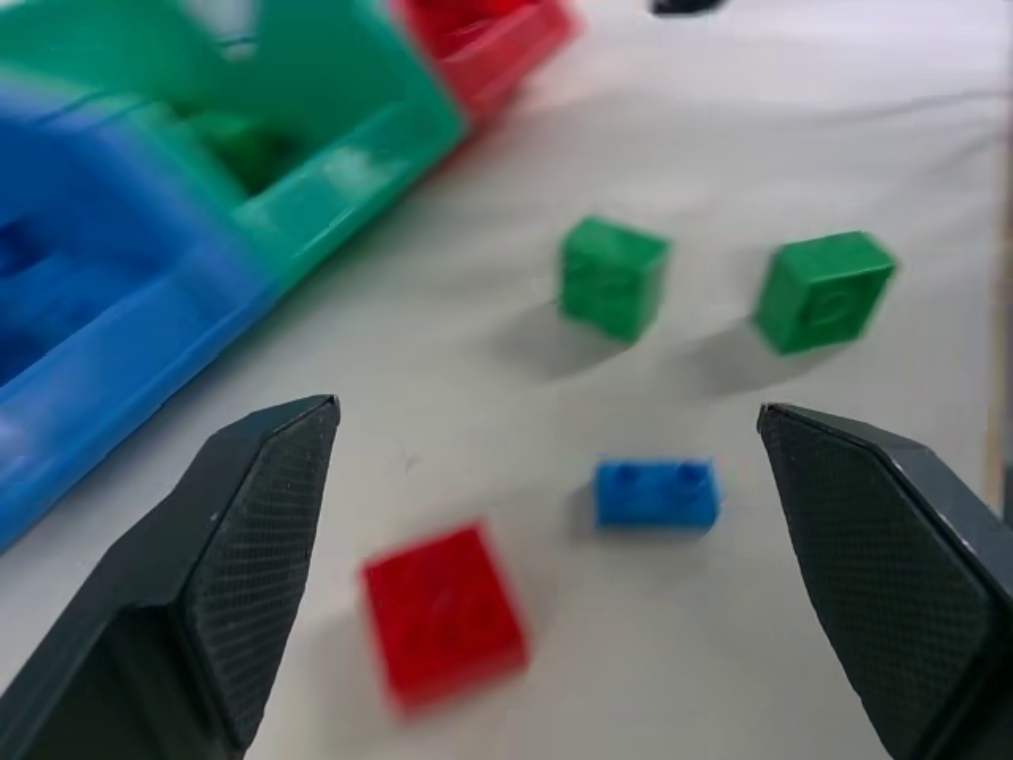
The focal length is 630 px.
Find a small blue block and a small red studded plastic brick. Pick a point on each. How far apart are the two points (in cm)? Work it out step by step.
Small blue block: pixel (638, 494), depth ≈ 16.4 cm
Small red studded plastic brick: pixel (448, 634), depth ≈ 13.4 cm
Gap across the image ≈ 5.3 cm
Depth gap = 16.4 - 13.4 = 3.0 cm
Straight-line distance = sqrt(gap across the image^2 + depth gap^2) = sqrt(5.3^2 + 3.0^2) = 6.1 cm
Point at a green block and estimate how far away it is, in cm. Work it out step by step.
Location: (825, 285)
Edge pixels: (814, 239), (835, 343)
Size in pixels = sqrt((835 - 814)^2 + (343 - 239)^2) = 106 px
True size ≈ 3.4 cm
Depth = focal length * true size / size in pixels = 630 * 3.4 / 106 = 20.2 cm
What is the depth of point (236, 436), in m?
0.08
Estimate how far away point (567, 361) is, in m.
0.21
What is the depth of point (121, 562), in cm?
6.0
